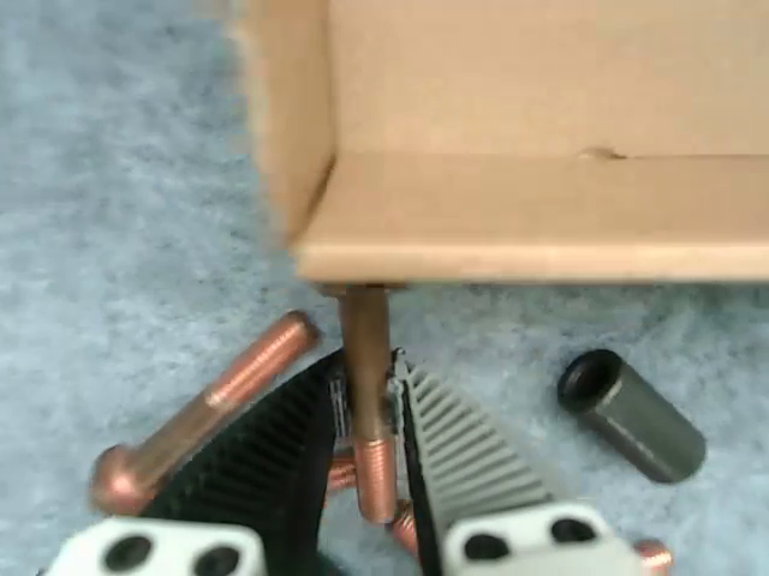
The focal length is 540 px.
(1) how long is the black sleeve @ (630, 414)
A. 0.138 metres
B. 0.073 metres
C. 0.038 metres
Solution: C
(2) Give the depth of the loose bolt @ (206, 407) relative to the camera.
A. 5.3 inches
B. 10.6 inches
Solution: A
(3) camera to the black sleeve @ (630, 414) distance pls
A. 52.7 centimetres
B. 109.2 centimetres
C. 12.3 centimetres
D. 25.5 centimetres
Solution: C
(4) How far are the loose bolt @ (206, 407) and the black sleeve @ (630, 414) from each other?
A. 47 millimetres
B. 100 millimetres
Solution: B
